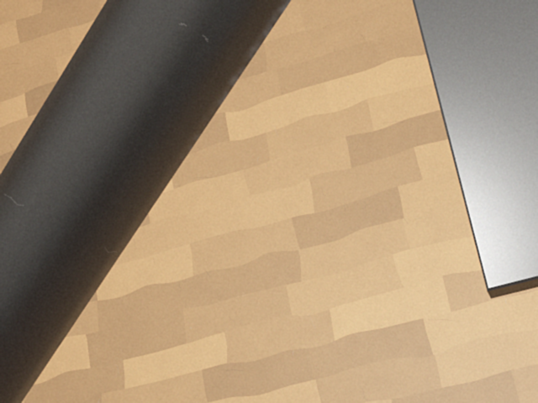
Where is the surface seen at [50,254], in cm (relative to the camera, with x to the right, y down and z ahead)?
(-6.4, 1.6, 31.2)

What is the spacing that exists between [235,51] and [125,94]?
0.109 ft

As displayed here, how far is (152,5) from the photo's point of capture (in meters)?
0.290

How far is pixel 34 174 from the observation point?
308mm

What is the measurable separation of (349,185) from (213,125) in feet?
0.845

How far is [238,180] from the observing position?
66.07 inches

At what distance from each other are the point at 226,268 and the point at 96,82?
134.6 cm

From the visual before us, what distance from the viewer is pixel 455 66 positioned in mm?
865

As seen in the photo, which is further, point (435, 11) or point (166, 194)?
point (166, 194)

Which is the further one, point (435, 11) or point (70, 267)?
point (435, 11)

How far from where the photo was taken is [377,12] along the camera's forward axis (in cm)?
169.3

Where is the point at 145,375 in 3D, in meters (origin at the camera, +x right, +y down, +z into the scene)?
(-0.191, 0.268, 1.625)

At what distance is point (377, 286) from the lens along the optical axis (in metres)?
1.554

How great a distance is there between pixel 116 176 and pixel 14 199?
0.032 m

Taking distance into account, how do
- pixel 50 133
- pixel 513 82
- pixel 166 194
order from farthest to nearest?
pixel 166 194
pixel 513 82
pixel 50 133

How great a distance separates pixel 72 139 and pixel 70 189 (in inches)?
0.58

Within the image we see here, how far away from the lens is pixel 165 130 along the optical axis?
0.303m

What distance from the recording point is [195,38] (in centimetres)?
29.1

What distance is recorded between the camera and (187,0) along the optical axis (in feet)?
0.943

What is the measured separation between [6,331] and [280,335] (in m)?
1.270

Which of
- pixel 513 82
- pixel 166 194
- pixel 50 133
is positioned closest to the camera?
pixel 50 133

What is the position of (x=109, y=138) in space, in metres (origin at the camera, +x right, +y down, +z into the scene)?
(-0.045, -0.018, 0.300)
